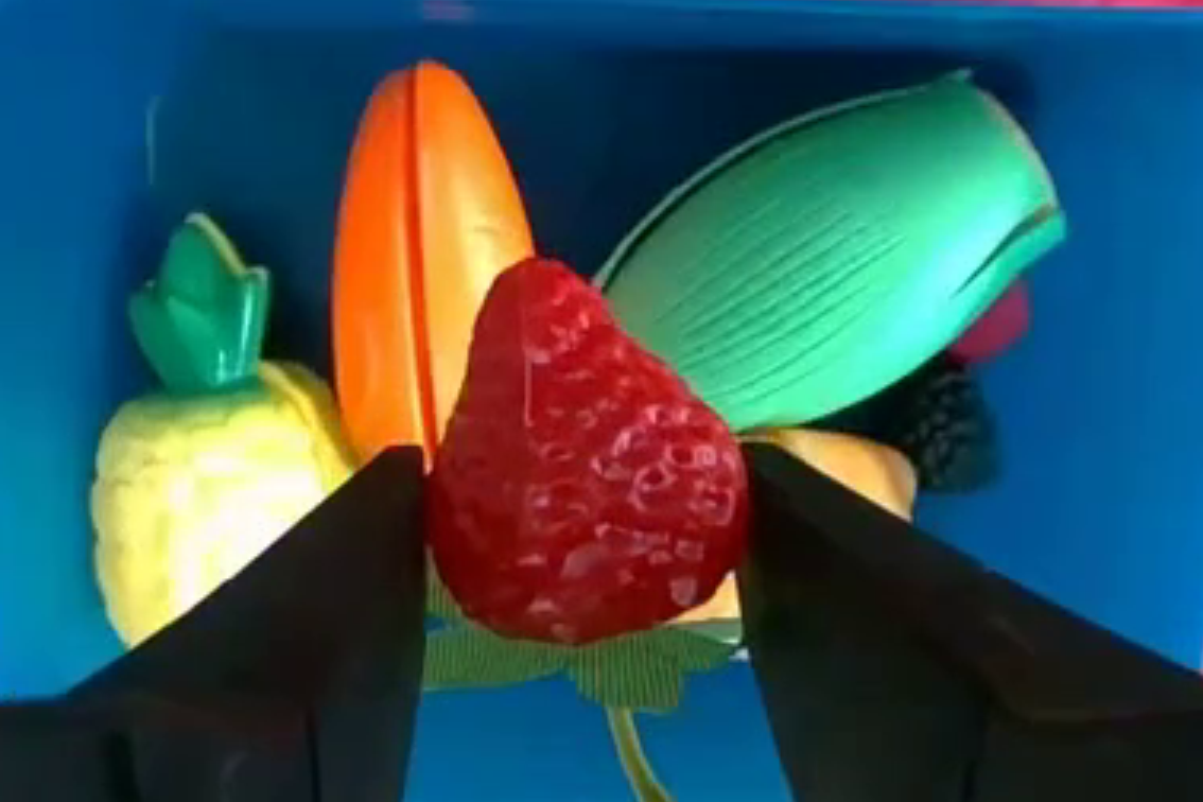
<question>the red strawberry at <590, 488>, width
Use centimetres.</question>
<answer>2.9 centimetres.</answer>
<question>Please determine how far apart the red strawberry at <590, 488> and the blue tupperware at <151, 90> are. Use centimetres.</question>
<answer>13.3 centimetres.</answer>
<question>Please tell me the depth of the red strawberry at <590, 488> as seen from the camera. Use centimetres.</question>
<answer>8.8 centimetres.</answer>
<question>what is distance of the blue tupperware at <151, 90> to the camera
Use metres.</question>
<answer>0.186 metres.</answer>
